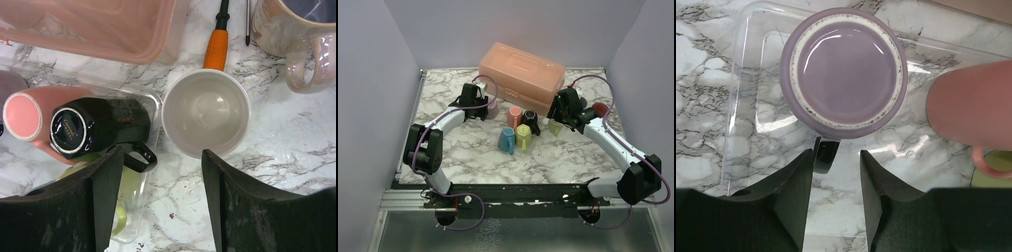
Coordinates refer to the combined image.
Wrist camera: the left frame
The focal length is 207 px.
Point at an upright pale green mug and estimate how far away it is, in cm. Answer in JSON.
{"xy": [206, 113], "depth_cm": 28.0}
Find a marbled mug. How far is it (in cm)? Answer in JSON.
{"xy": [294, 31], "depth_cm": 17.0}
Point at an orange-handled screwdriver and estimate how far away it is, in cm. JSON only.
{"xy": [215, 47], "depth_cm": 25.0}
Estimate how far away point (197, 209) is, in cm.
30.4
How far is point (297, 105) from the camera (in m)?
0.255
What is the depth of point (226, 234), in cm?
8.8
